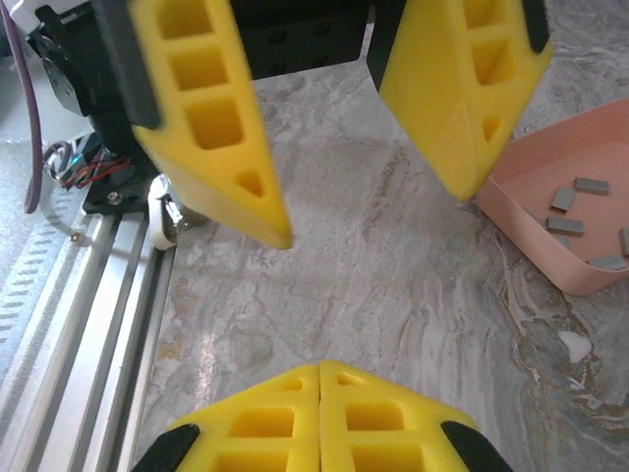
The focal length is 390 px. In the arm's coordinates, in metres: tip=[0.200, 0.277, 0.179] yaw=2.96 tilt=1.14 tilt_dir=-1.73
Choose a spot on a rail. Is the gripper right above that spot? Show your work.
Rail: pixel (89, 296)
Going straight down, the gripper lands: below the image
Gap right in the image ≈ -0.200 m
Gap up in the image ≈ 0.136 m
Image right, in the arm's axes = (cos(yaw), sin(yaw)) = (cos(2.96), sin(2.96)) = (-0.984, 0.181)
Image up, in the arm's axes = (-sin(yaw), cos(yaw)) = (-0.181, -0.984)
Move = gap right * image right + gap up * image up = -0.200 * (-0.984, 0.181) + 0.136 * (-0.181, -0.984) = (0.172, -0.170) m
Goal = tip + move = (0.200, 0.277) + (0.172, -0.170) = (0.372, 0.107) m
Distance to move = sqrt(0.172^2 + (-0.170)^2) = 0.242 m
Lined up (within 0.02 m)? 0.242 >= 0.02, so no
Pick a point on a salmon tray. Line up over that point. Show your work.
Salmon tray: pixel (550, 264)
Going straight down, the gripper lands: below the image
Gap right in the image ≈ 0.157 m
Gap up in the image ≈ 0.123 m
Image right, in the arm's axes = (cos(yaw), sin(yaw)) = (cos(2.96), sin(2.96)) = (-0.984, 0.181)
Image up, in the arm's axes = (-sin(yaw), cos(yaw)) = (-0.181, -0.984)
Move = gap right * image right + gap up * image up = 0.157 * (-0.984, 0.181) + 0.123 * (-0.181, -0.984) = (-0.177, -0.093) m
Goal = tip + move = (0.200, 0.277) + (-0.177, -0.093) = (0.023, 0.184) m
Distance to move = sqrt((-0.177)^2 + (-0.093)^2) = 0.200 m
Lined up already (within 0.02 m)? 0.200 >= 0.02, so no
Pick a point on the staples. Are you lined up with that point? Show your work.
Staples: pixel (565, 200)
Going straight down, the gripper lands: below the image
Gap right in the image ≈ 0.201 m
Gap up in the image ≈ 0.194 m
Image right, in the arm's axes = (cos(yaw), sin(yaw)) = (cos(2.96), sin(2.96)) = (-0.984, 0.181)
Image up, in the arm's axes = (-sin(yaw), cos(yaw)) = (-0.181, -0.984)
Move = gap right * image right + gap up * image up = 0.201 * (-0.984, 0.181) + 0.194 * (-0.181, -0.984) = (-0.233, -0.155) m
Goal = tip + move = (0.200, 0.277) + (-0.233, -0.155) = (-0.033, 0.122) m
Distance to move = sqrt((-0.233)^2 + (-0.155)^2) = 0.280 m
Lined up (within 0.02 m)? 0.280 >= 0.02, so no
